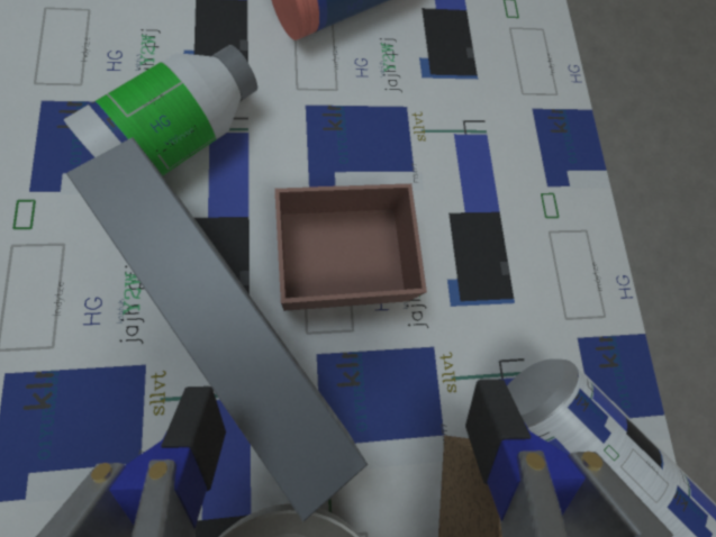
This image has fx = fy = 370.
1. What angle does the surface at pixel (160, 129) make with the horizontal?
45°
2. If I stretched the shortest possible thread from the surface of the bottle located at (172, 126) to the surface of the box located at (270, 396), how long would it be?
0.6 cm
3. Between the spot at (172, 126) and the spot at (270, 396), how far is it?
15.8 cm
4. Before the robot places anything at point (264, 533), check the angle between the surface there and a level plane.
43°
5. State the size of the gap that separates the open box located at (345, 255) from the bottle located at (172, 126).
5.7 cm
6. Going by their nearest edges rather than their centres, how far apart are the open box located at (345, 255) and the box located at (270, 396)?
1.1 cm
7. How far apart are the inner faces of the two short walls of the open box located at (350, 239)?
7.7 cm
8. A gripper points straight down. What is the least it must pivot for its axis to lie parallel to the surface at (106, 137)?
69°
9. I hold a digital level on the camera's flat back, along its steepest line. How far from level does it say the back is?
16°
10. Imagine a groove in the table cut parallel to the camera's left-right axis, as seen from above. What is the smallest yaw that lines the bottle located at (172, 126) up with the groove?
43°
